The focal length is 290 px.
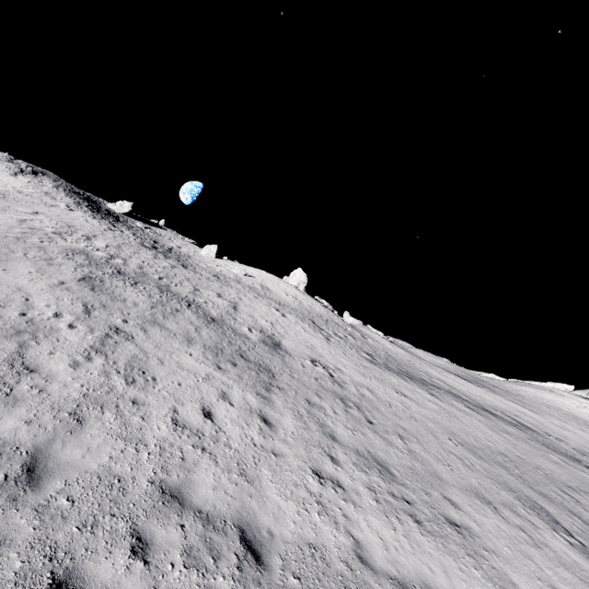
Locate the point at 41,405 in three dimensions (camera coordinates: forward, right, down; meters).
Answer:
(6.69, -5.74, 2.52)

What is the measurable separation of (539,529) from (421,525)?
5.53 m

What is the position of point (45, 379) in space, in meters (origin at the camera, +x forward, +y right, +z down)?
(7.51, -6.35, 2.17)

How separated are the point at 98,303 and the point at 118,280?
464 centimetres

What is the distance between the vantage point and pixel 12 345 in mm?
8242

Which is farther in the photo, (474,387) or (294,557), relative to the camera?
(474,387)

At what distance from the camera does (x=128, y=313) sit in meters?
13.7

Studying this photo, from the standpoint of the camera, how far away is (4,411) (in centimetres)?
611

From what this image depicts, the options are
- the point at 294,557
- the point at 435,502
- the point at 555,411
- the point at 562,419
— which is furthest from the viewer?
the point at 555,411

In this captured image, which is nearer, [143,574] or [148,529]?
[143,574]

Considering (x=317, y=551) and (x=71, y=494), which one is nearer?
(x=71, y=494)

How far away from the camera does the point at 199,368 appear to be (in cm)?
1135

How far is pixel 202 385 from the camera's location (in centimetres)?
1029

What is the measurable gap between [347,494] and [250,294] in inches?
954

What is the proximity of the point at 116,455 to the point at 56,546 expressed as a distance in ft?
6.62

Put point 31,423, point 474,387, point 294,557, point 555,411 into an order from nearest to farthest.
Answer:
point 294,557 → point 31,423 → point 474,387 → point 555,411

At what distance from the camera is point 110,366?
9.20 m

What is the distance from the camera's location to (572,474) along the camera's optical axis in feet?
55.6

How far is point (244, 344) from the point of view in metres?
15.9

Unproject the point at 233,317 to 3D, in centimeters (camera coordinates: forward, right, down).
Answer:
(1994, -414, 159)

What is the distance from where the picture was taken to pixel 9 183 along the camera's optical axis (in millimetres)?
29875

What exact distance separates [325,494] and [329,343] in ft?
57.0

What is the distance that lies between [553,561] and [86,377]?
14373mm
